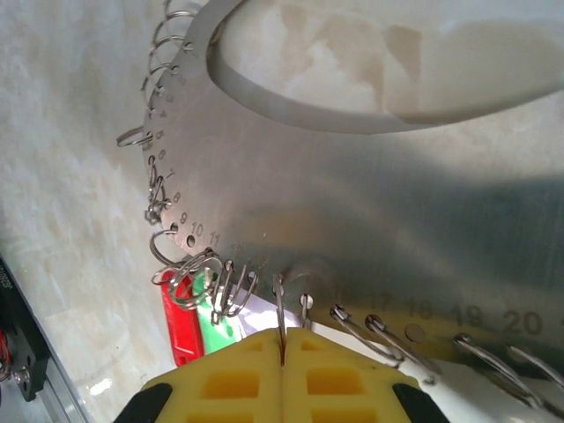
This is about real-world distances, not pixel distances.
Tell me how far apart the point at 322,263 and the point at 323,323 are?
16 mm

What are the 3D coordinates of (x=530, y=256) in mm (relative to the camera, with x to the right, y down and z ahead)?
(50, 8, 69)

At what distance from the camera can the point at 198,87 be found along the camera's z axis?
122mm

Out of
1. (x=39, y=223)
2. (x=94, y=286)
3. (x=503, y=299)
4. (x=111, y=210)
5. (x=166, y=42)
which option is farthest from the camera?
(x=39, y=223)

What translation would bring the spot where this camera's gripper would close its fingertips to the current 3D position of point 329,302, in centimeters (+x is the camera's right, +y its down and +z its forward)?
(1.2, -1.2, -0.2)

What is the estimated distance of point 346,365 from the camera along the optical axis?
0.071 m

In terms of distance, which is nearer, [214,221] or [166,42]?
[214,221]

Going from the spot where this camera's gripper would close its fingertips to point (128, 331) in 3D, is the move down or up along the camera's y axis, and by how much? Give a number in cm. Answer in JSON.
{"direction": "down", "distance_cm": 2.9}

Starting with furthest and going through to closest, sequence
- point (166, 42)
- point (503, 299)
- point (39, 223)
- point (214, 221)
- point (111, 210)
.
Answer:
point (39, 223) > point (111, 210) > point (166, 42) > point (214, 221) > point (503, 299)

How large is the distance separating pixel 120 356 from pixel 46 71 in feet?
0.590

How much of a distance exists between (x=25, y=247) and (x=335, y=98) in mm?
289

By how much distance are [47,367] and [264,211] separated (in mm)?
289

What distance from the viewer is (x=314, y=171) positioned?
0.096 m

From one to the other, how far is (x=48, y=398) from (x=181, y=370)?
1.020 feet

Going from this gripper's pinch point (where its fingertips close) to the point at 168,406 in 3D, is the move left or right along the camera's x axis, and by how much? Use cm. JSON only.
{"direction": "left", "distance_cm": 2.0}

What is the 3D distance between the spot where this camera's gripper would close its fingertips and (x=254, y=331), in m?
0.032

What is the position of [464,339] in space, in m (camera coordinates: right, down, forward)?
(0.039, 0.027, 0.074)

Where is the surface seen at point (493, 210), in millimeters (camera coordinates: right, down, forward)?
(45, -1, 73)

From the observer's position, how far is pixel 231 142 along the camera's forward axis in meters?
0.112

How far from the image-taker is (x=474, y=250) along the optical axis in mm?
74

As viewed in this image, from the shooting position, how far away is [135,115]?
0.161 meters

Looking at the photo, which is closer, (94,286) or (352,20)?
(352,20)

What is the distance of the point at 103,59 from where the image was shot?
0.172m

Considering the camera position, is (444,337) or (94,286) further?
(94,286)

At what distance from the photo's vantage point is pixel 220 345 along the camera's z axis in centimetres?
13.9

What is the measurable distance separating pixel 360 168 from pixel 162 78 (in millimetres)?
91

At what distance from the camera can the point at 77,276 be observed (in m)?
0.223
